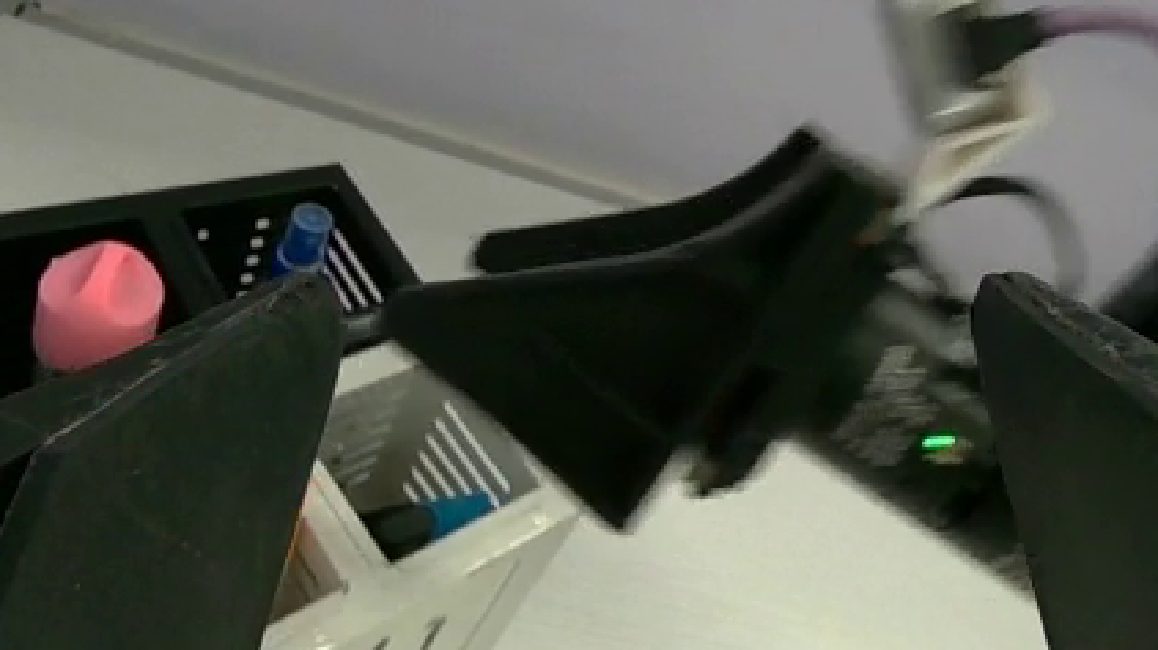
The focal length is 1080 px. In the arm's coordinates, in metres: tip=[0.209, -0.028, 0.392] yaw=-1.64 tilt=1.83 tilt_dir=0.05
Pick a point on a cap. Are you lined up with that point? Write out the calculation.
Cap: pixel (100, 294)
Where the gripper would land if lowered vertically: below the picture
Gap right in the picture ≈ -0.130 m
Gap up in the picture ≈ 0.177 m
Picture right, in the arm's axes = (cos(yaw), sin(yaw)) = (cos(-1.64), sin(-1.64)) = (-0.069, -0.998)
Picture up, in the arm's axes = (-sin(yaw), cos(yaw)) = (0.998, -0.069)
Move = gap right × picture right + gap up × picture up = -0.130 × (-0.069, -0.998) + 0.177 × (0.998, -0.069) = (0.186, 0.118) m
Goal = tip + move = (0.209, -0.028) + (0.186, 0.118) = (0.395, 0.090) m
Distance to move = √(0.186² + 0.118²) = 0.220 m
Lined up (within 0.02 m)? 0.220 ≥ 0.02, so no
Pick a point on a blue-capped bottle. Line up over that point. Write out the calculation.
Blue-capped bottle: pixel (300, 248)
Where the gripper would land if lowered vertically: below the picture
Gap right in the picture ≈ -0.075 m
Gap up in the picture ≈ 0.244 m
Picture right, in the arm's axes = (cos(yaw), sin(yaw)) = (cos(-1.64), sin(-1.64)) = (-0.069, -0.998)
Picture up, in the arm's axes = (-sin(yaw), cos(yaw)) = (0.998, -0.069)
Move = gap right × picture right + gap up × picture up = -0.075 × (-0.069, -0.998) + 0.244 × (0.998, -0.069) = (0.249, 0.058) m
Goal = tip + move = (0.209, -0.028) + (0.249, 0.058) = (0.458, 0.030) m
Distance to move = √(0.249² + 0.058²) = 0.256 m
Lined up before the move (within 0.02 m)? 0.256 ≥ 0.02, so no
